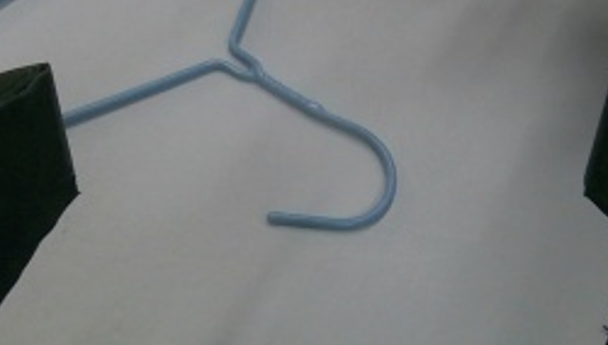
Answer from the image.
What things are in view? A hanger and dark gripper fingers.
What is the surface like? It is a plain, pale grey or white surface.
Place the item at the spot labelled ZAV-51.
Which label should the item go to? It should go to ZAV-51.
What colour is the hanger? The hanger is light blue.
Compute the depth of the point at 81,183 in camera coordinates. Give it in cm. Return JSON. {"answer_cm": 20.3}
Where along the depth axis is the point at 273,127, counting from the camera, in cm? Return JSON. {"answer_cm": 22.9}
